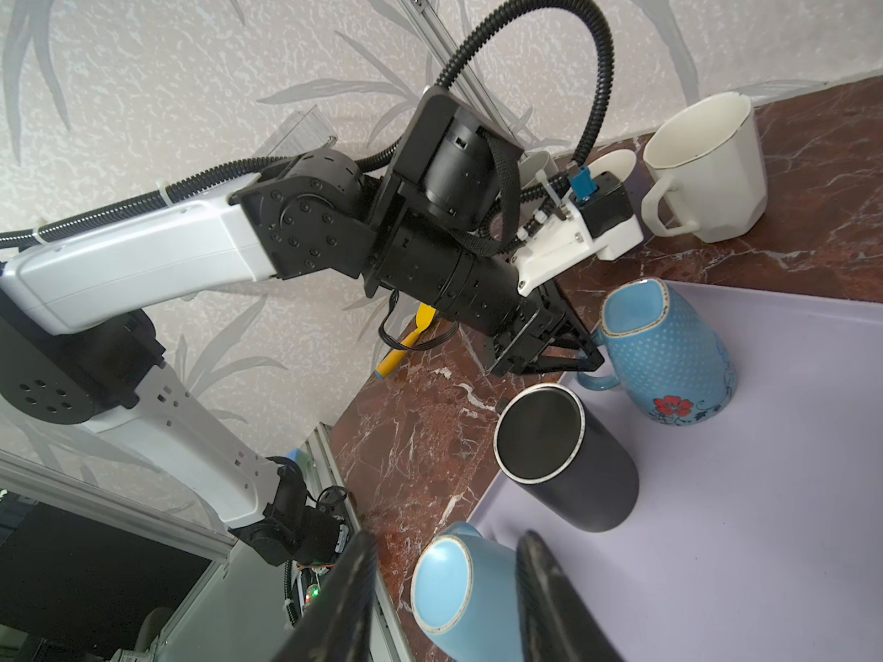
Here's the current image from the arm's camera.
### If you reflected this image in a mirror held along its bottom edge, would the reflection show the black mug at (559, 453) to the right or left of the white cup at (728, 187)?
(1) right (2) left
2

### When shrinking the frame from the left edge only, which survives the crop longest, the black mug at (559, 453) or the white cup at (728, 187)?
(1) the black mug (2) the white cup
2

